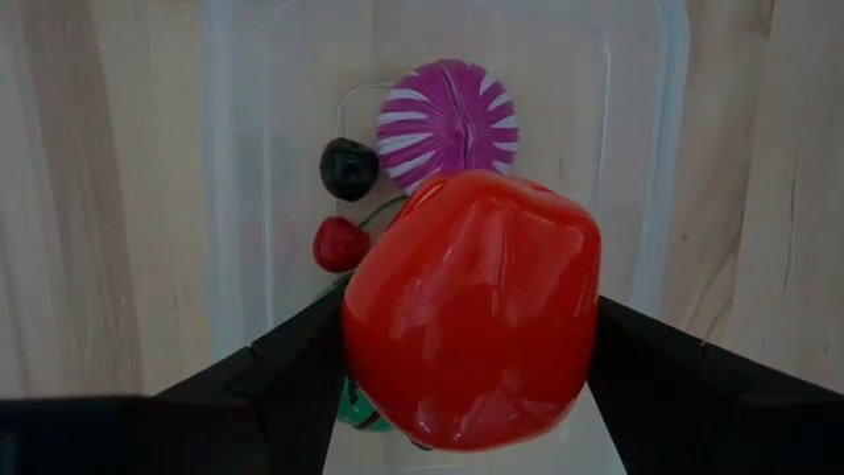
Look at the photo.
Operator: Scanning the photo bottom row first and moving up, which gets encountered later, the purple-and-white striped bulb or the red pepper at column 472, row 310?
Robot: the purple-and-white striped bulb
Operator: Were the two exactly the same model, which would appear tinier in this gripper's view, the red pepper at column 472, row 310 or the purple-and-white striped bulb?
Robot: the purple-and-white striped bulb
Operator: In a camera coordinate system whose z axis points into the scene, would the little red cherry at column 339, row 243 sit at a lower z than the red pepper at column 472, row 310?
Robot: no
Operator: Suppose a tracker confused the two and placed the little red cherry at column 339, row 243 at the red pepper at column 472, row 310's location. In the image, is its error toward the right or left?
Robot: right
Operator: Would the little red cherry at column 339, row 243 have a bigger row number than the purple-and-white striped bulb in an image array where row 0 is the top?
Robot: yes
Operator: In a mirrored copy of this image, which would be further right, the red pepper at column 472, row 310 or the little red cherry at column 339, row 243?
Robot: the little red cherry
